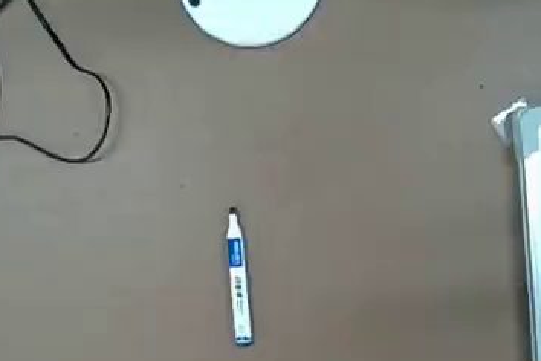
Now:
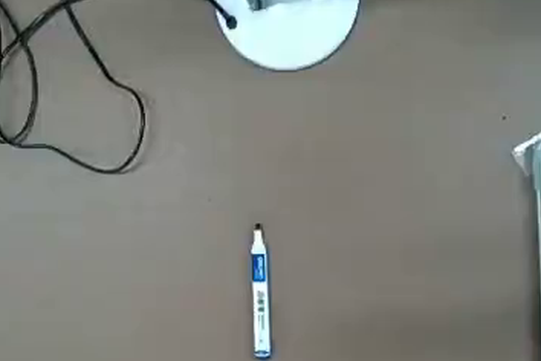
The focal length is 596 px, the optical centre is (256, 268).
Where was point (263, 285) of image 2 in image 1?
[241, 270]
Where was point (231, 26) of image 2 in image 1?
[194, 3]
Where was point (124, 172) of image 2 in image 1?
[92, 160]
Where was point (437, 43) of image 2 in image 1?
[410, 12]
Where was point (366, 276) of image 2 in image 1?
[345, 256]
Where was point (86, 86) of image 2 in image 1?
[48, 73]
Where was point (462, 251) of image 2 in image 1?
[443, 227]
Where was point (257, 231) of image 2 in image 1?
[232, 215]
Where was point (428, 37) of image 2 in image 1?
[400, 6]
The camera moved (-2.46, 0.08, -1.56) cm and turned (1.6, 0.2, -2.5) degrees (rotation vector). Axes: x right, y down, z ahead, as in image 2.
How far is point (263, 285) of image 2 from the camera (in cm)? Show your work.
Match in image 1: (241, 270)
Lens distortion: small
Without the rotation = (241, 270) rotated by (-1.6, -0.2, 2.5) degrees = (238, 286)
Parallax in x = 238 − 263 = -25 px
Pixels from centre = 238 − 256 = -18 px
Depth = (focal length × move right − pixels from centre × move ahead) / parallax = (596 × (-2.46) − (-18) × (-1.56)) / (-25) = (-1466.16 − 28.08) / (-25) = -1494.24 / (-25) = 59.8 cm
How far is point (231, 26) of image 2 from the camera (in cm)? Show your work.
Match in image 1: (194, 3)
Lens distortion: small
Without the rotation = (194, 3) rotated by (-1.6, -0.2, 2.5) degrees = (204, 20)
Parallax in x = 204 − 231 = -27 px
Pixels from centre = 204 − 256 = -52 px
Depth = (focal length × move right − pixels from centre × move ahead) / parallax = (596 × (-2.46) − (-52) × (-1.56)) / (-27) = (-1466.16 − 81.12) / (-27) = -1547.28 / (-27) = 57.3 cm
